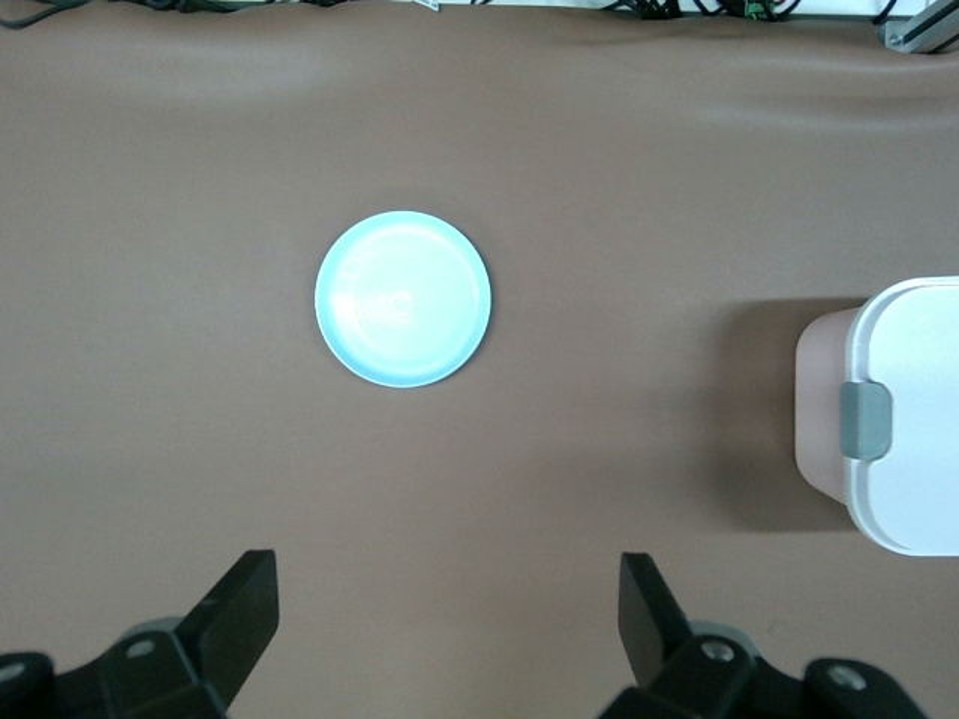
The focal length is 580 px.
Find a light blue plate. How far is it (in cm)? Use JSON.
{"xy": [402, 297], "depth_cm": 62.5}
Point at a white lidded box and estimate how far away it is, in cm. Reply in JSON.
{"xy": [899, 435], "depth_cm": 48.5}
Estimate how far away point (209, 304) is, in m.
0.63
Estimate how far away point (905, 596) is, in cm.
64.8
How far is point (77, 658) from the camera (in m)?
0.65
